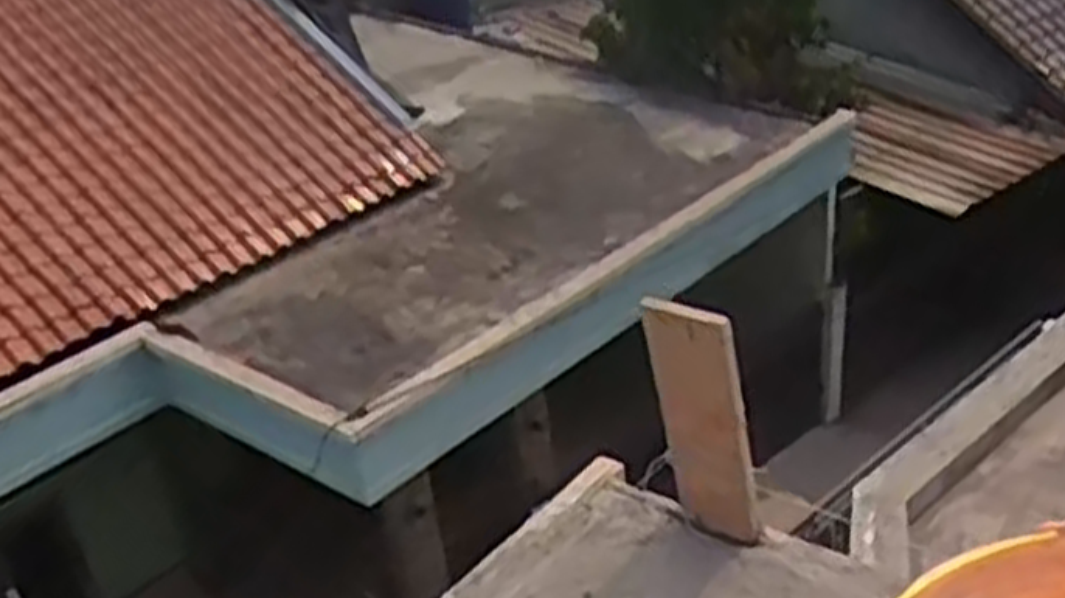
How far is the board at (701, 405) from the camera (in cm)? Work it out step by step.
Edges: (682, 304), (729, 539)
Actual span: about 23.4 cm
Apparent span = sqrt((729 - 682)^2 + (539 - 304)^2) = 240 px
Focal length: about 1240 px
Distance from the camera = focal length * actual span / apparent span = 1240 * 23.4 / 240 = 120.9 cm
